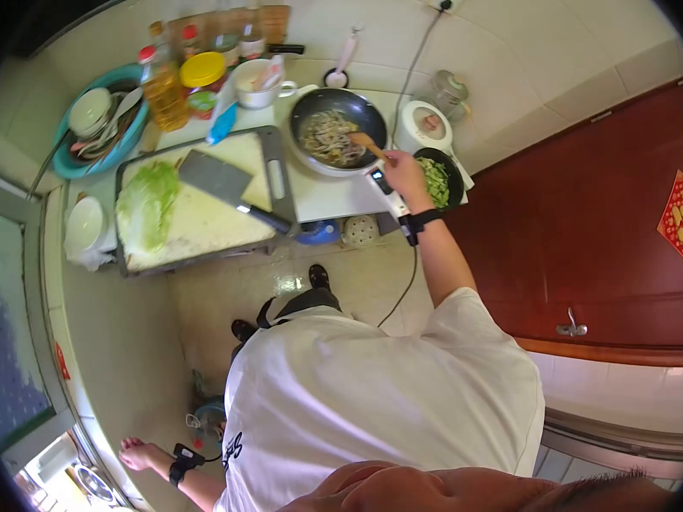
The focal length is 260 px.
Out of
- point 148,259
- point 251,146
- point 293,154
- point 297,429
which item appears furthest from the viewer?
point 293,154

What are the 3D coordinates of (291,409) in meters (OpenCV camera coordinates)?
(-0.058, 0.173, 0.256)

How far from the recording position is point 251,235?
51.1cm

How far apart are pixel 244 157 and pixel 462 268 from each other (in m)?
0.507

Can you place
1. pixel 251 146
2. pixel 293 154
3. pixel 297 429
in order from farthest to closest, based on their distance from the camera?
1. pixel 293 154
2. pixel 251 146
3. pixel 297 429

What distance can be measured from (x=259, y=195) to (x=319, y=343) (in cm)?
33.8

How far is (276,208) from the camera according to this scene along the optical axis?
0.539m

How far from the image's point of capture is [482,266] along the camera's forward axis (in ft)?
3.530

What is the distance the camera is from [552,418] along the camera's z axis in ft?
1.958

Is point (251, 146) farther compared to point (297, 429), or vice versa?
point (251, 146)

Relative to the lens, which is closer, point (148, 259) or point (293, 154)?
point (148, 259)

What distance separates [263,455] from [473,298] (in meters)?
0.377

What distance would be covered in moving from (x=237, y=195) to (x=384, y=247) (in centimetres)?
108.1

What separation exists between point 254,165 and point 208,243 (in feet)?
0.641

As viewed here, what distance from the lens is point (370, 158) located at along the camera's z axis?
2.377ft

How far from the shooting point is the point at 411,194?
501 millimetres

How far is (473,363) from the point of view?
0.237 meters

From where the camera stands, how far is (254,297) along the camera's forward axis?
1.308 metres

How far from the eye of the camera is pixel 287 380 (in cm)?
30.0

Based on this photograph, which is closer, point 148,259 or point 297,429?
point 297,429

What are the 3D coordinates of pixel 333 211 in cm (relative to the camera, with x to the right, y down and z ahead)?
(-2.5, -13.7, 80.1)

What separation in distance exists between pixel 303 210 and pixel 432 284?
490 millimetres

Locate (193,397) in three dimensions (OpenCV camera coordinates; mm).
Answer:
(-750, 707, 1021)
